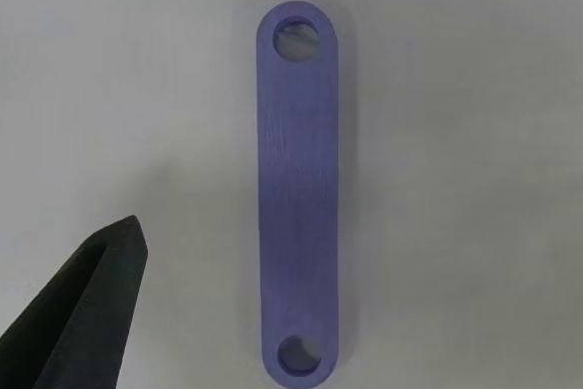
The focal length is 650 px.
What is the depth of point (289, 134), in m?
0.15
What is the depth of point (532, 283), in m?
0.16
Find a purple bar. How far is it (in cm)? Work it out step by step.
Position in the image: (299, 196)
Edges: (257, 196), (337, 194)
Span in the image = sqrt((337 - 257)**2 + (196 - 194)**2) = 80 px
Real span ~ 1.8 cm
Distance from the camera = focal length * real span / span in the image = 650 * 1.8 / 80 = 14.6 cm
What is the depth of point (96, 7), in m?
0.15
